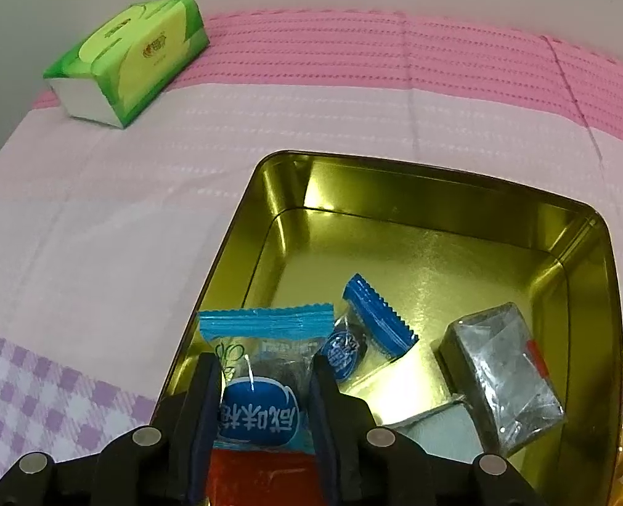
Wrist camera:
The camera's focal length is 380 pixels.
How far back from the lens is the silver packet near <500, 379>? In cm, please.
13.6

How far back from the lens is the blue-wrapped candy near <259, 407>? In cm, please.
10.2

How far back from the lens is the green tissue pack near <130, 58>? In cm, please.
25.6

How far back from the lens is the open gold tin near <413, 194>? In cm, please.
18.1

